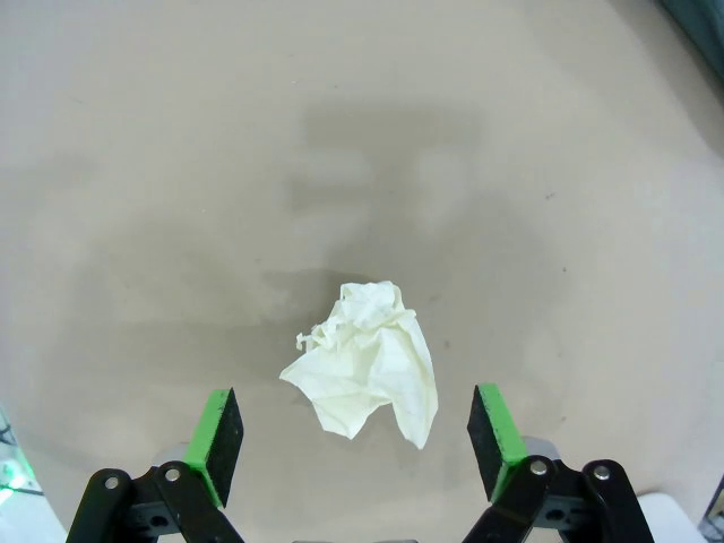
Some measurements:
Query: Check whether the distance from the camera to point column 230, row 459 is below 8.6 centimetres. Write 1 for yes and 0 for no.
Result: 0
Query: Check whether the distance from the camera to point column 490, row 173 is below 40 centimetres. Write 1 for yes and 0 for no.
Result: 1
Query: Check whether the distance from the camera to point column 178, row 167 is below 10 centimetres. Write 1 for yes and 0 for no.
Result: 0
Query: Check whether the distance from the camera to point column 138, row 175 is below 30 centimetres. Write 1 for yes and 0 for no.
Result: 1
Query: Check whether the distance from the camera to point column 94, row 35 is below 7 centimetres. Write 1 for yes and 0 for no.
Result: 0
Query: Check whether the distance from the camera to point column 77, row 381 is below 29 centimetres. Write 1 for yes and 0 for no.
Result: 1
